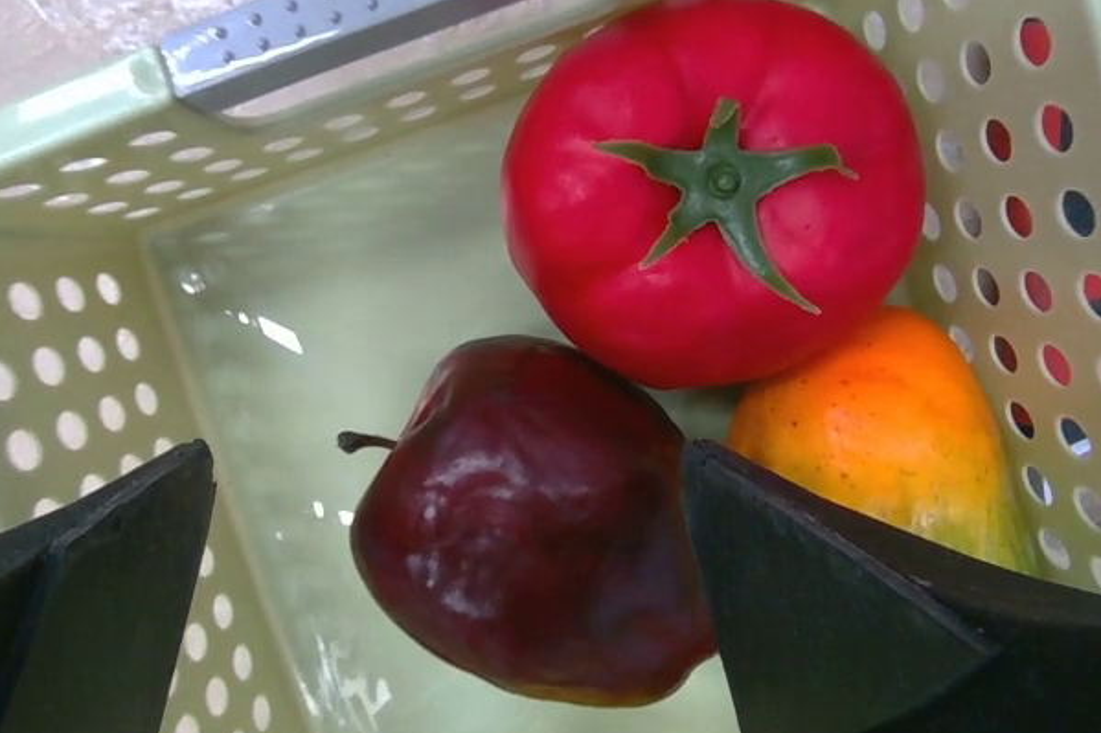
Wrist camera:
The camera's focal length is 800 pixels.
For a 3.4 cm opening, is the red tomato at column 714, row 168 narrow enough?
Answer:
no
